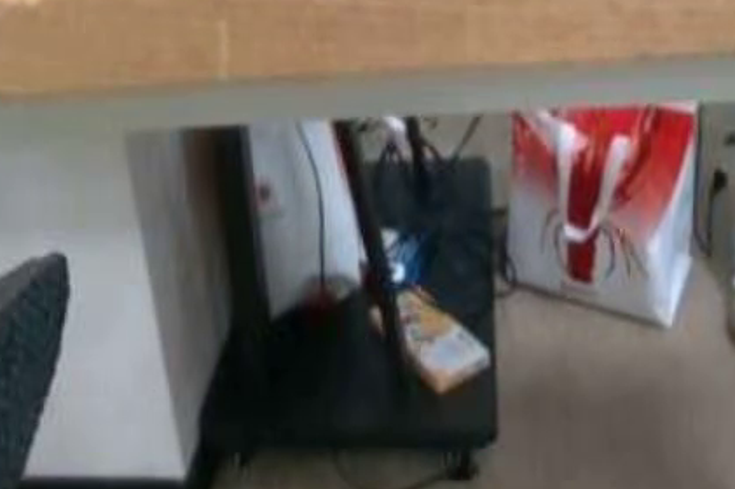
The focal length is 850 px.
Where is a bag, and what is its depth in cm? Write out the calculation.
Location: (601, 175)
Opposite edges: (511, 208), (691, 216)
Span in the image = √((691 - 511)² + (216 - 208)²) = 180 px
Physical span ≈ 28.0 cm
Depth = focal length × physical span / span in the image = 850 × 28.0 / 180 = 132.2 cm
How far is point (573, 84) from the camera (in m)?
0.201
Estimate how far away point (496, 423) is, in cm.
112.0
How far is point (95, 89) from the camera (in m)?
0.215
